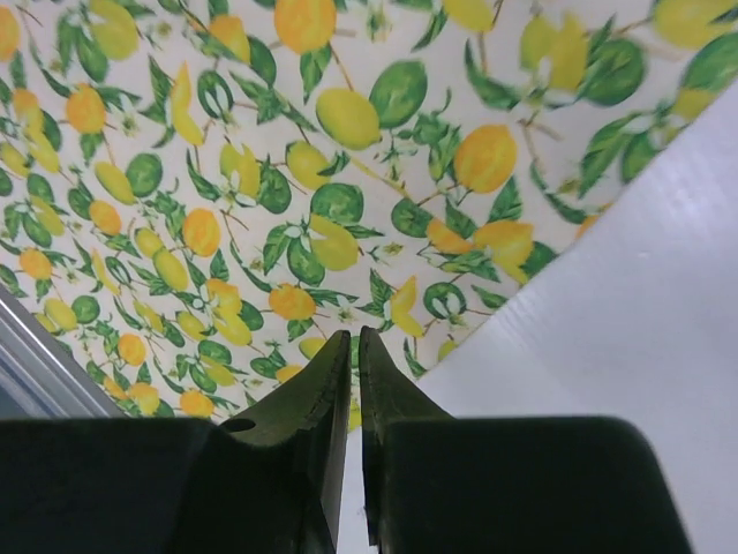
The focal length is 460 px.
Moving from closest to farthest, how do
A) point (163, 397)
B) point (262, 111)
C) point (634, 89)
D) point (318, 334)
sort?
point (634, 89), point (262, 111), point (318, 334), point (163, 397)

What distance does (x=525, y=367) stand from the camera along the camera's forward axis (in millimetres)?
196

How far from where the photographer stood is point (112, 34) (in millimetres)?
188

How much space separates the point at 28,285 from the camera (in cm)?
30.0

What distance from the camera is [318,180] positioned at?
0.187 meters

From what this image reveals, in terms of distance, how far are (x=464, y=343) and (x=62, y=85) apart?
0.720 ft

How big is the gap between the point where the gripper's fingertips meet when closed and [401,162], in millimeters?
70

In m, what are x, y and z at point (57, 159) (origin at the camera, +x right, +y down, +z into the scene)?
(-0.164, -0.063, 0.235)

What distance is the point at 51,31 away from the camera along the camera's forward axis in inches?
7.82

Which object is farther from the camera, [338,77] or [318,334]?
[318,334]

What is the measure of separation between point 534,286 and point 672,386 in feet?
0.220

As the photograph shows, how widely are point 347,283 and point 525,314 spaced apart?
0.253 ft

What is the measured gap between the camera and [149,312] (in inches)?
10.49

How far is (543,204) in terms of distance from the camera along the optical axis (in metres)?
0.162

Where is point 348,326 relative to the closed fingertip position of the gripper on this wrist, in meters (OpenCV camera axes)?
(-0.005, 0.002, 0.068)

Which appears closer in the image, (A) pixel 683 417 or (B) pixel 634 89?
(B) pixel 634 89

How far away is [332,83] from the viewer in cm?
16.7

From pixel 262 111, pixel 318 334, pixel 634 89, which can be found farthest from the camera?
pixel 318 334

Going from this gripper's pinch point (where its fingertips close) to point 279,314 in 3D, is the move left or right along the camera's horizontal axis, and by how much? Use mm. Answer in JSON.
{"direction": "left", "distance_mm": 41}

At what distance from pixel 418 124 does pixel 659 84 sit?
7.5 cm

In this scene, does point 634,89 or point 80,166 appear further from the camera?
point 80,166

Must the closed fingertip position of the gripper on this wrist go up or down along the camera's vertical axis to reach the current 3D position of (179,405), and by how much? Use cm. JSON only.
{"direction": "down", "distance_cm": 6.3}

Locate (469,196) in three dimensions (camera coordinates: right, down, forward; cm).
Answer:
(3.7, -3.1, 16.9)

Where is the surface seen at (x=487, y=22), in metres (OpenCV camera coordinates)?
(0.037, -0.081, 0.142)

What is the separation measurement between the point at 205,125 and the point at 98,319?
167 mm

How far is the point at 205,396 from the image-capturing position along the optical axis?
0.281 meters

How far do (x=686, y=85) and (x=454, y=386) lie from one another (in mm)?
144
